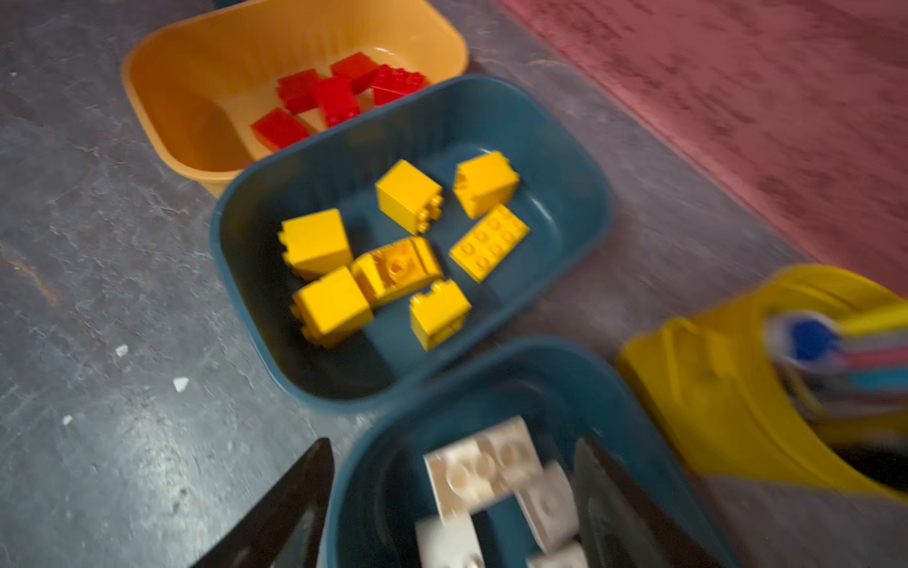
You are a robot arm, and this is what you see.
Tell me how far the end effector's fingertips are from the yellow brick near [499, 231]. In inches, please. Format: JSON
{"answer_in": 7.8}

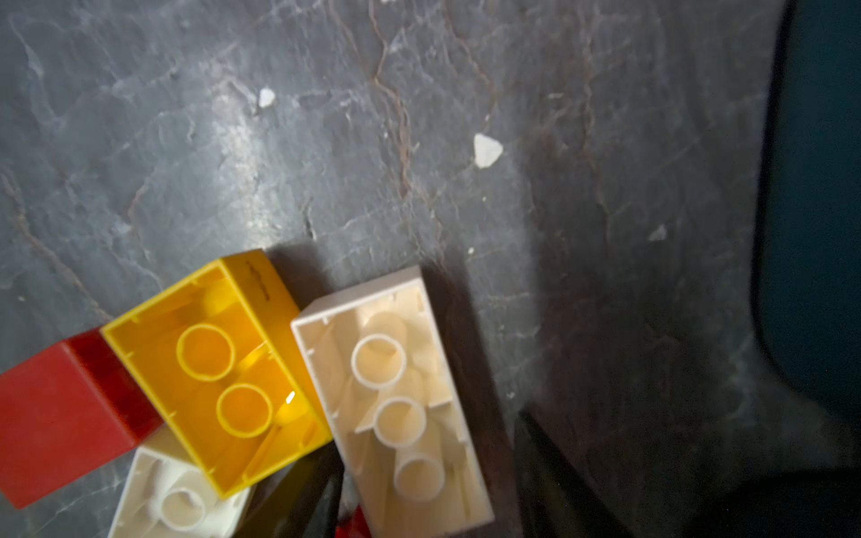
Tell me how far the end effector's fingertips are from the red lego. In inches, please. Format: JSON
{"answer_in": 3.7}

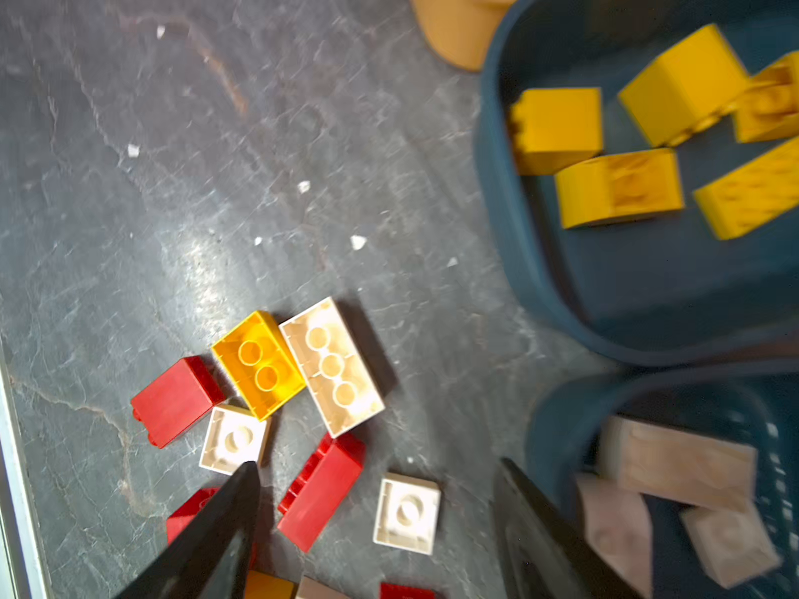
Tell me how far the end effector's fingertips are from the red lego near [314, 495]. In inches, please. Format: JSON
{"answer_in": 3.6}

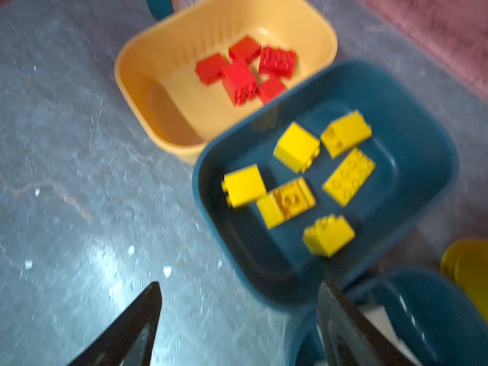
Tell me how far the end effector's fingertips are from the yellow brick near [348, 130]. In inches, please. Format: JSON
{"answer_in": 8.8}

